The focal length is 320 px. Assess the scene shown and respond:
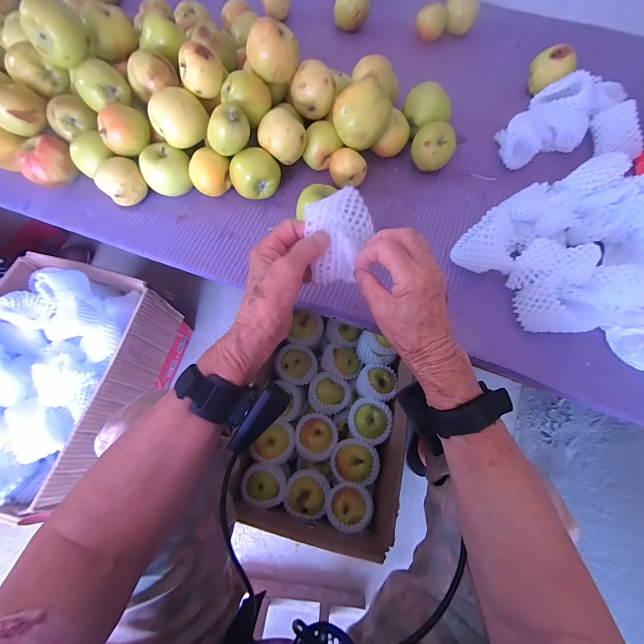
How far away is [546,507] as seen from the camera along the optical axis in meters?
0.241

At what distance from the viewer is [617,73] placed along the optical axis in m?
0.589

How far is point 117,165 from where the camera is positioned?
41.4 cm

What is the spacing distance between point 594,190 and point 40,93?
0.746m

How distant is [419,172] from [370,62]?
161 millimetres

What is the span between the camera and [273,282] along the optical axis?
0.271 meters

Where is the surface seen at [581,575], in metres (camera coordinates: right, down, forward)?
(0.185, 0.181, 0.226)

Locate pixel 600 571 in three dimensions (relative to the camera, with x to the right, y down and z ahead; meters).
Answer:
(0.388, 0.348, 0.441)

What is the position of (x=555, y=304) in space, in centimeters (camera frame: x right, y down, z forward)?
(26.1, -2.0, 35.4)

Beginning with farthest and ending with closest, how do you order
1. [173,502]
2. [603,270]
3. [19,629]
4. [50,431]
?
1. [50,431]
2. [603,270]
3. [173,502]
4. [19,629]

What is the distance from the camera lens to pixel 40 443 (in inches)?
19.41

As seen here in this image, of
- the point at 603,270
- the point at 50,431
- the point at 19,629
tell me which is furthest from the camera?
the point at 50,431

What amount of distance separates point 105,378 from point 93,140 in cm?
35.9

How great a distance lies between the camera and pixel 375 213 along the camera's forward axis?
0.460 meters

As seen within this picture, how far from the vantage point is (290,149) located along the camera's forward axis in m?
0.420

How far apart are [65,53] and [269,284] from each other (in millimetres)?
418

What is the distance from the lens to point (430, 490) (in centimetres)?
36.6

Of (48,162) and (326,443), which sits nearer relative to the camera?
(48,162)

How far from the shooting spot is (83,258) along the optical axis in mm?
857

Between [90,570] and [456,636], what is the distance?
304 mm

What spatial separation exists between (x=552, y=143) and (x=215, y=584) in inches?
29.71

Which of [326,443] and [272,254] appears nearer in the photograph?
[272,254]

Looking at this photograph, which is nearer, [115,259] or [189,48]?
[189,48]
